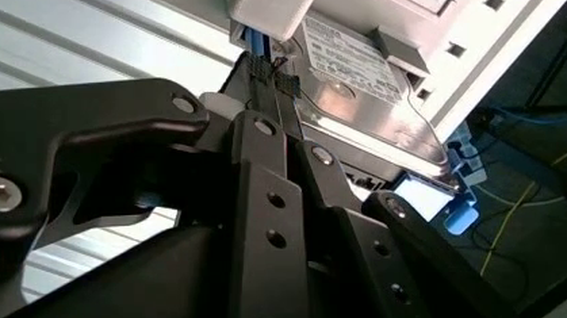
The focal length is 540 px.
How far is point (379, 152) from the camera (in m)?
0.241
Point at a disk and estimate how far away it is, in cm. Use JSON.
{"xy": [360, 71], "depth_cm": 29.6}
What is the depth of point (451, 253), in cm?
11.1
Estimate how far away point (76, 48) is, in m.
0.381
